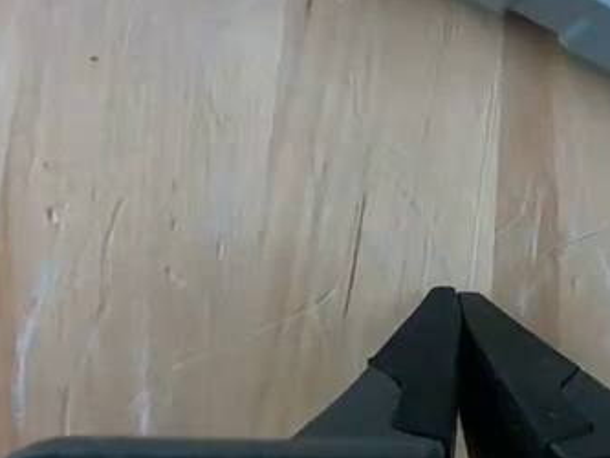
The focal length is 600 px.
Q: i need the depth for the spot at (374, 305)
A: About 10.6 centimetres from the camera.
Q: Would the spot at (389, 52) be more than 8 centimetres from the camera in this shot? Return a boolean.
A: True
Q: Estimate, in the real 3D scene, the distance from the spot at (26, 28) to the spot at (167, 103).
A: ~2.7 centimetres
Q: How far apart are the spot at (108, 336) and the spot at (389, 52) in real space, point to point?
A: Just about 7.1 centimetres.
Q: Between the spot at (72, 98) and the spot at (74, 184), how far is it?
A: Straight line: 1.5 centimetres.
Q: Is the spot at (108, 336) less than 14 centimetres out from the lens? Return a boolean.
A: True
